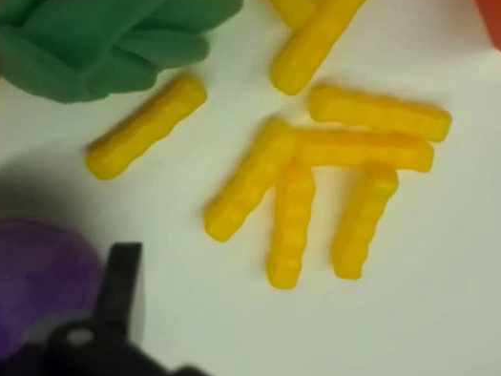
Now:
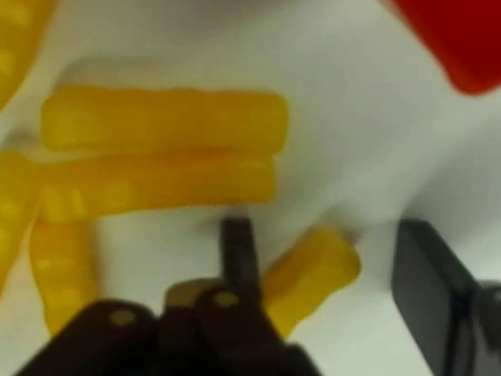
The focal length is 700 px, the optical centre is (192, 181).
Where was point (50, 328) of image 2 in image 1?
[277, 232]
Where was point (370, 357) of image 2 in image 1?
[453, 281]
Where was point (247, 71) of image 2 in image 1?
[426, 94]
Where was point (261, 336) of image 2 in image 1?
on the gripper
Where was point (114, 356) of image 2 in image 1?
on the gripper
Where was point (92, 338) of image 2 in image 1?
on the gripper
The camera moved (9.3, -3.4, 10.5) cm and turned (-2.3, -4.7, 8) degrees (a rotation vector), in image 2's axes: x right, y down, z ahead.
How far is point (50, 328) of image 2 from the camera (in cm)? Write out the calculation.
Match in image 1: (277, 232)
Lens distortion: small
Without the rotation = (277, 232) rotated by (2.3, 4.7, -8) degrees = (340, 188)
Shift in x = 340 - 50 = 290 px
Pixels from centre = 340 - 192 = 148 px
Depth = (focal length * move right - pixels from centre * move ahead) / shift = (700 * 9.3 - 148 * 10.5) / 290 = (6510 - 1554) / 290 = 4956 / 290 = 17.1 cm
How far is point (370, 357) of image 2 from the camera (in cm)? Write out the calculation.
Match in image 1: (453, 281)
Lens distortion: small
Without the rotation = (453, 281) rotated by (2.3, 4.7, -8) degrees = (529, 213)
Shift in x = 529 - 370 = 159 px
Pixels from centre = 529 - 192 = 337 px
Depth = (focal length * move right - pixels from centre * move ahead) / shift = (700 * 9.3 - 337 * 10.5) / 159 = (6510 - 3538.5) / 159 = 2971.5 / 159 = 18.7 cm
